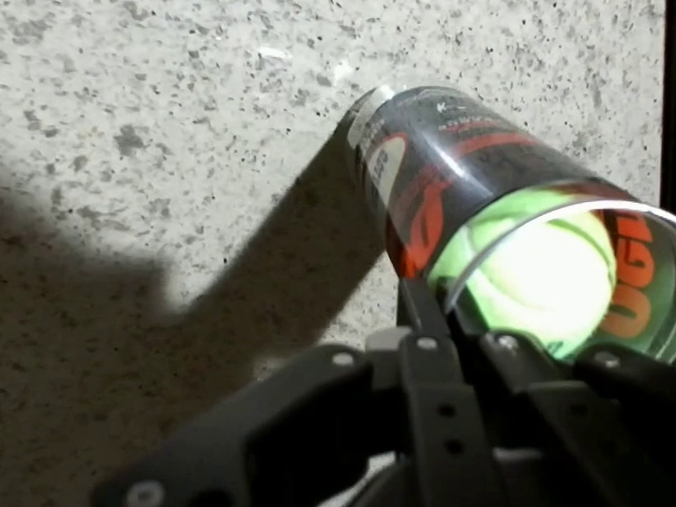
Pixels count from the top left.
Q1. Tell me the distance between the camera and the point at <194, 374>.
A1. 381 millimetres

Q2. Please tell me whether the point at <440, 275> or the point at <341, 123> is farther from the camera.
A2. the point at <341, 123>

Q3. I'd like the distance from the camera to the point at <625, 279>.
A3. 198 millimetres

